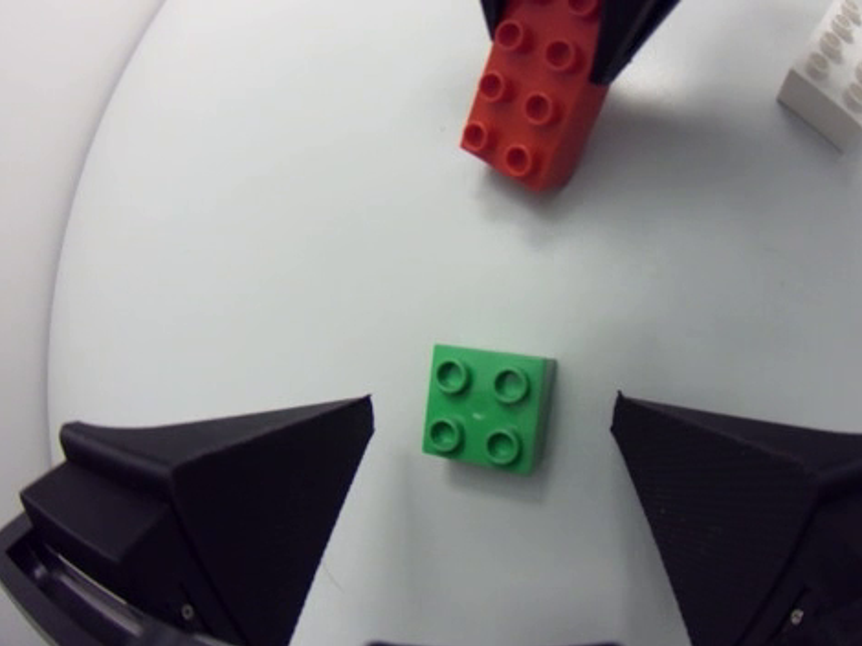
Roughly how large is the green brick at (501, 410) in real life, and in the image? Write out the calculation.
Actual size ~ 3.2 cm
Endpoints: (428, 400), (546, 417)
Apparent size = sqrt((546 - 428)**2 + (417 - 400)**2) = 119 px
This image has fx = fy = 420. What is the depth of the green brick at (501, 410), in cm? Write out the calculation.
Depth = focal length * actual size / apparent size = 420 * 3.2 / 119 = 11.3 cm
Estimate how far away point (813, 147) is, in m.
0.10
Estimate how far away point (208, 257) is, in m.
0.18
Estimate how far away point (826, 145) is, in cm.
10.2
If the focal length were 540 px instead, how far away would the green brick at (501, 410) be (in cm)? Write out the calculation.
Depth = focal length * actual size / apparent size = 540 * 3.2 / 119 = 14.5 cm
